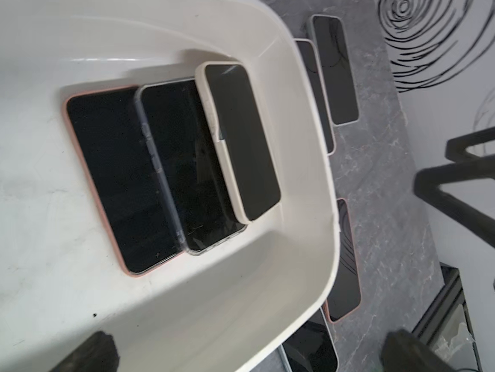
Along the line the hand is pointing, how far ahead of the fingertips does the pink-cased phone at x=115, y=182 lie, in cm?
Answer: 15.0cm.
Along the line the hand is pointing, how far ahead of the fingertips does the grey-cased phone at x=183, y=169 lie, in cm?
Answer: 17.9cm.
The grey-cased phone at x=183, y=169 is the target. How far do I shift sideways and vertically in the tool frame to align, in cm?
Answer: Left 6.0cm, down 2.3cm.
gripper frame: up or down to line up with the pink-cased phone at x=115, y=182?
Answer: Down.
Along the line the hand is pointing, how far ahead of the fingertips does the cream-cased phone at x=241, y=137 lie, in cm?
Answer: 21.3cm.
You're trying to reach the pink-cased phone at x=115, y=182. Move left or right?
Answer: Left.
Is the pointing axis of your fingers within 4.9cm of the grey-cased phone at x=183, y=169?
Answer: No.
